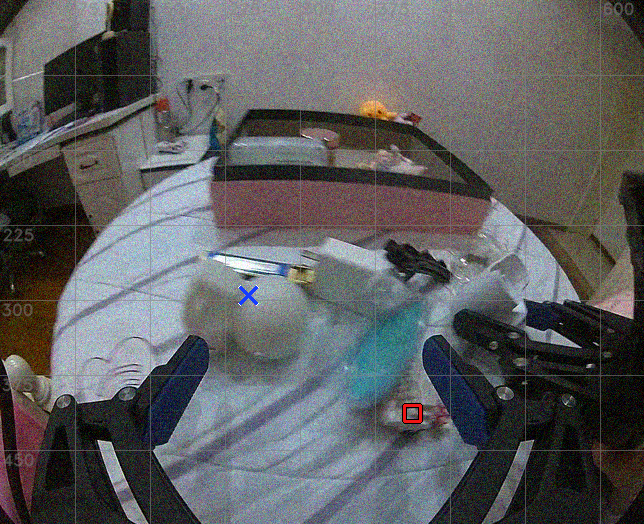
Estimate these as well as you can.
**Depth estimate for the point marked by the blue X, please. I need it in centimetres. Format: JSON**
{"result_cm": 12.4}

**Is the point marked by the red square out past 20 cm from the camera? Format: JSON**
{"result": false}

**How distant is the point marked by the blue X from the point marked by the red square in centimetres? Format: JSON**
{"result_cm": 9.7}

